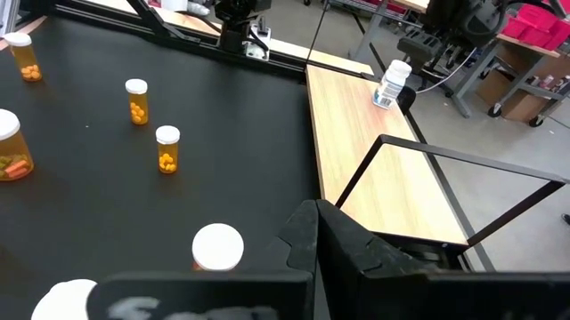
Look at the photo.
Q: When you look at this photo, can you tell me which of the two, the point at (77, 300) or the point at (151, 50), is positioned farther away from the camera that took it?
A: the point at (151, 50)
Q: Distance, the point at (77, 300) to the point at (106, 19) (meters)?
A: 0.582 metres
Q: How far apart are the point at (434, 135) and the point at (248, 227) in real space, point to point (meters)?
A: 2.419 metres
